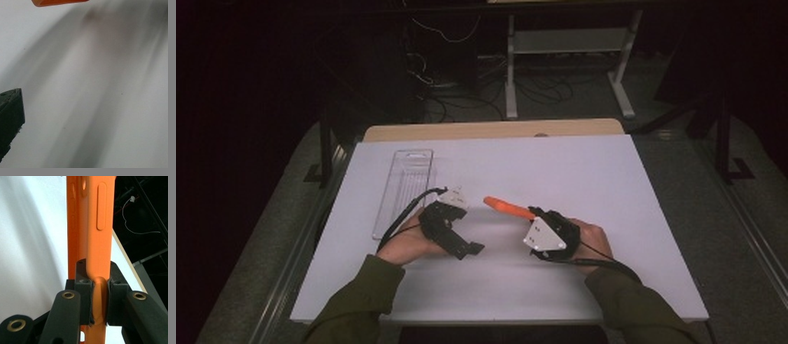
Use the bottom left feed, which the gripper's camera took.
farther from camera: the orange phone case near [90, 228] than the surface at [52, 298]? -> No
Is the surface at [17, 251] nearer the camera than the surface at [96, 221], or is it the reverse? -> The surface at [96, 221]
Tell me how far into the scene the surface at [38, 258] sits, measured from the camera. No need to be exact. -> Approximately 18 cm
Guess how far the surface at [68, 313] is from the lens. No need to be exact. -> Approximately 6 cm
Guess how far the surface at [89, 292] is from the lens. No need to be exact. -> Approximately 7 cm
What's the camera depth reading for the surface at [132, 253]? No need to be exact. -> Approximately 154 cm
